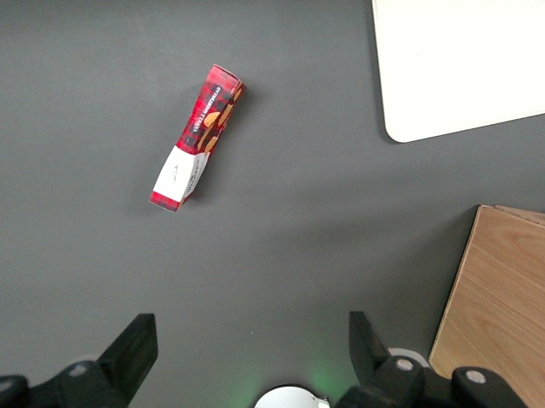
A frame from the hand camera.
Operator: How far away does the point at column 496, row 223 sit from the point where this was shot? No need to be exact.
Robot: Roughly 56 centimeters from the viewpoint.
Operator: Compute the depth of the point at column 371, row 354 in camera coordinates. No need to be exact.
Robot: Somewhere near 11 centimeters.
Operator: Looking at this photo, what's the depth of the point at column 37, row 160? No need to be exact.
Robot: Its depth is about 54 centimeters.
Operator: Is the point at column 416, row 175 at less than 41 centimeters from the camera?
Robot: no
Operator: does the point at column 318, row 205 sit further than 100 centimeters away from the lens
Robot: no
